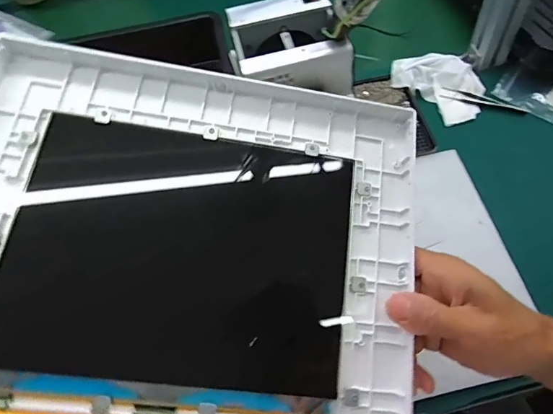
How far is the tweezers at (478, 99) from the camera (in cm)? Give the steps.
Edges: (439, 93), (527, 111)
Real size parallel to the image plane ~ 12.9 cm
Size in pixels = sqrt((527 - 439)**2 + (111 - 93)**2) = 90 px
Focal length ~ 410 px
Depth = focal length * real size / size in pixels = 410 * 12.9 / 90 = 58.8 cm
